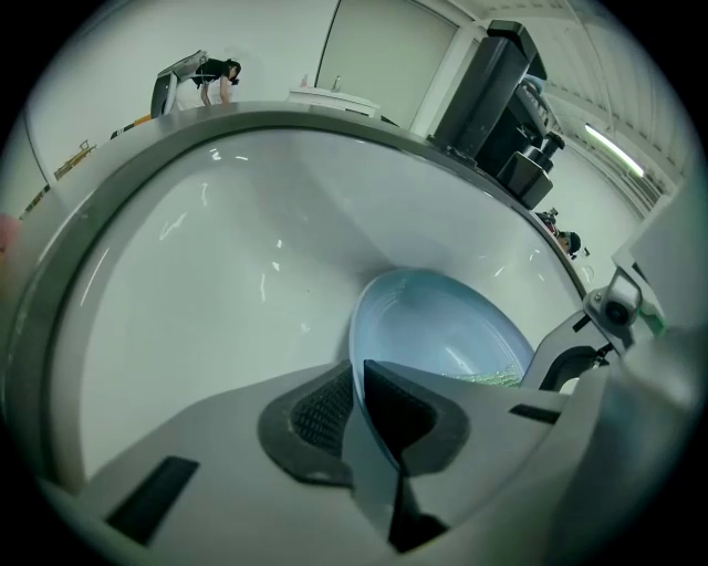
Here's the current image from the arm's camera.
What is the distance between the camera and the spot at (392, 186)? Tell me briefly.
=> Depth: 13.0 cm.
camera to the spot at (375, 146) distance pls
Answer in a sentence.
=> I'd estimate 10.7 cm.
How far does the camera sit from the spot at (449, 147)? Tell me briefly.
=> Roughly 13.4 cm.
i need the depth for the spot at (448, 137)
Answer in a sentence.
=> I'd estimate 13.0 cm.
depth from camera for the spot at (280, 145)
Answer in a sentence.
=> The spot at (280, 145) sits about 8.9 cm away.
What's the distance from my viewpoint to the spot at (416, 192)? Answer in a sentence.
=> I'd estimate 13.8 cm.
